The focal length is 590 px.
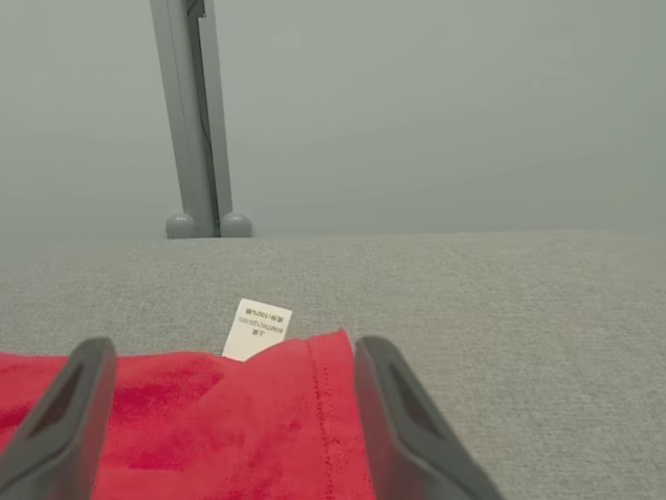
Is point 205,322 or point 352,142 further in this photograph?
point 352,142

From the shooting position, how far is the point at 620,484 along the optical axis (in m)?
0.233

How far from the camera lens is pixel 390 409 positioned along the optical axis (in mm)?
92

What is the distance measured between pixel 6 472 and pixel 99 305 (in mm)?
279

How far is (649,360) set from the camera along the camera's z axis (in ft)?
0.991

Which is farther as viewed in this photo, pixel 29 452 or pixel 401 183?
pixel 401 183

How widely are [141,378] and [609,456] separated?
191mm

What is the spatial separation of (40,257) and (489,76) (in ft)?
1.679

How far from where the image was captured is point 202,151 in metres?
0.732

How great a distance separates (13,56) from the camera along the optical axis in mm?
658

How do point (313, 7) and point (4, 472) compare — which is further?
point (313, 7)

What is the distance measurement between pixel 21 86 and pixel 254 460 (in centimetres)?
64.5

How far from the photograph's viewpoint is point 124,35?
0.656m

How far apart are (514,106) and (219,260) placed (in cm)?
44.8

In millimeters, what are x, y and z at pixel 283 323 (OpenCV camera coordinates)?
(-26, 37, 301)

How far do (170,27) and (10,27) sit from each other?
7.38 inches

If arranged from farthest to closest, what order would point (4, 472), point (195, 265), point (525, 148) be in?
point (525, 148), point (195, 265), point (4, 472)

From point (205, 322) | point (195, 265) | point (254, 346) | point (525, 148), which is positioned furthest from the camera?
point (525, 148)

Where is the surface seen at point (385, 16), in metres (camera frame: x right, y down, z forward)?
(0.051, -0.244, 0.661)

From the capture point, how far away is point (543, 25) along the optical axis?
2.203ft

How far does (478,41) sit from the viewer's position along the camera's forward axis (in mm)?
675

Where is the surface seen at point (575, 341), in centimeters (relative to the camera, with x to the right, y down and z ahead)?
(11.7, 4.6, 31.4)

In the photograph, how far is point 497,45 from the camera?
678mm
